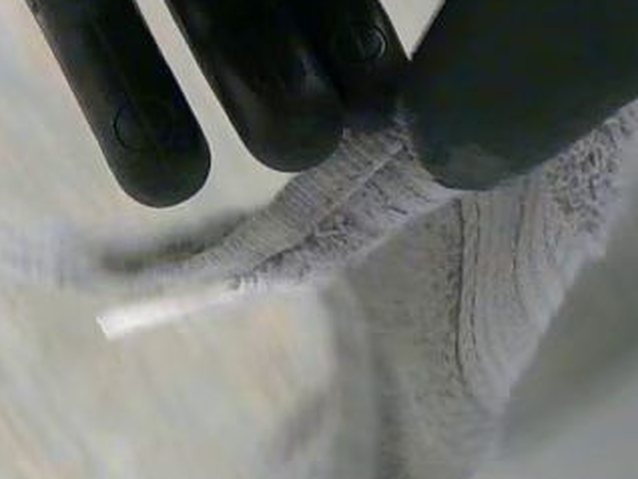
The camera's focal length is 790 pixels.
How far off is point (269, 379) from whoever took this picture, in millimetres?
595 millimetres
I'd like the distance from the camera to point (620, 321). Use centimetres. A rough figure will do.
63 centimetres
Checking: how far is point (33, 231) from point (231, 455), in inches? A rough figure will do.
8 inches
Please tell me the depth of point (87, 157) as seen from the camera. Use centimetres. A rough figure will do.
56 centimetres
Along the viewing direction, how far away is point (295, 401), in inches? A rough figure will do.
24 inches
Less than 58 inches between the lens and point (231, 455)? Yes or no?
yes
